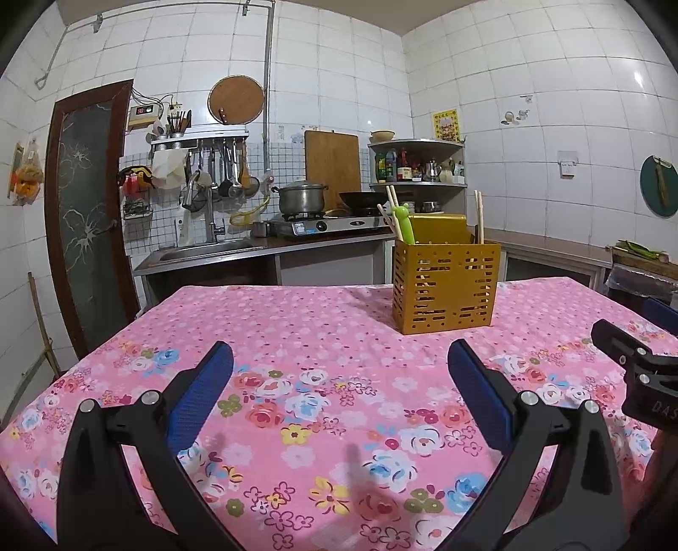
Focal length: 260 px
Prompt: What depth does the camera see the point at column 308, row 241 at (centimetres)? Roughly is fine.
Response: 117 centimetres, roughly.

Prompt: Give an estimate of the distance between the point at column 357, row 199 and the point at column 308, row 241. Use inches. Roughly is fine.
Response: roughly 19 inches

